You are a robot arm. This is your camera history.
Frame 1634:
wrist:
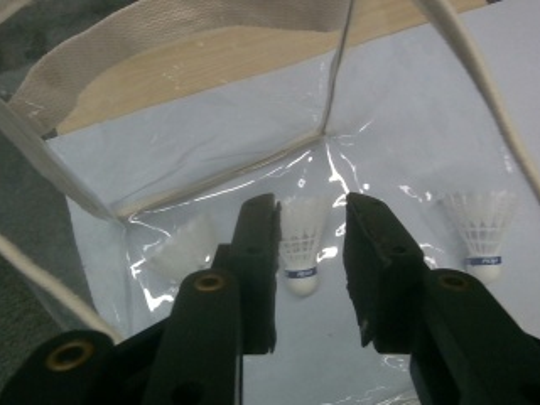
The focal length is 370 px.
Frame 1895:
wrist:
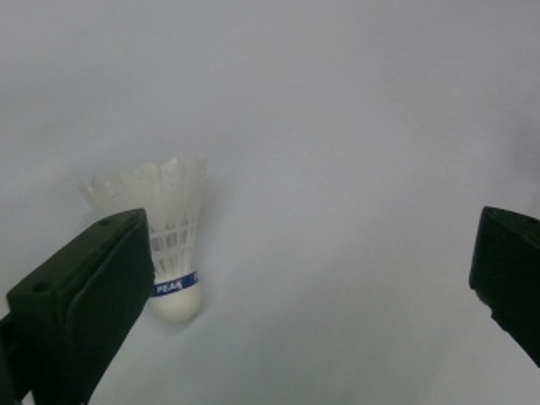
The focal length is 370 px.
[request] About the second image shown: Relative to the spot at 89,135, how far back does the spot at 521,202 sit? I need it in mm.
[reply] The range offset of the spot at 521,202 beyond the spot at 89,135 is 71 millimeters.
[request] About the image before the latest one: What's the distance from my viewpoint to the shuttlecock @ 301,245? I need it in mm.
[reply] The depth of the shuttlecock @ 301,245 is 282 millimeters.
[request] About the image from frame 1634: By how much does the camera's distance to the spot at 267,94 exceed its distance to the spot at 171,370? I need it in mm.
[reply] With the spot at 171,370 set to zero depth, the spot at 267,94 sits at 313 millimeters.
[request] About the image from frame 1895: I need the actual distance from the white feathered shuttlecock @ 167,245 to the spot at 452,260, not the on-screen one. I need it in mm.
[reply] The actual distance between the white feathered shuttlecock @ 167,245 and the spot at 452,260 is close to 197 millimeters.
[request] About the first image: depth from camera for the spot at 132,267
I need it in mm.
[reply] The depth of the spot at 132,267 is 311 millimeters.
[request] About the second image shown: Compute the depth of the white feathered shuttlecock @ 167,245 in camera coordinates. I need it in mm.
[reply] As far as I can tell, the white feathered shuttlecock @ 167,245 is 175 millimeters from the camera.
